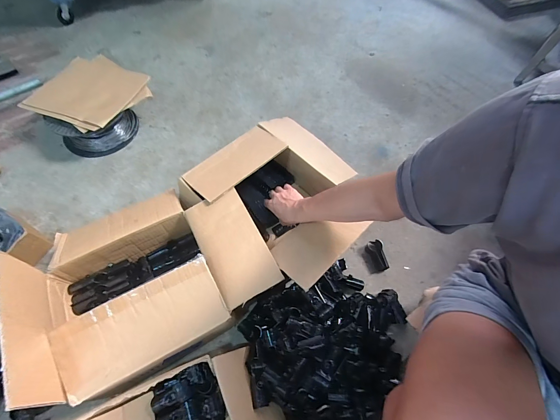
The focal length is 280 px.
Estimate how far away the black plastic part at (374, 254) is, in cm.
76.5
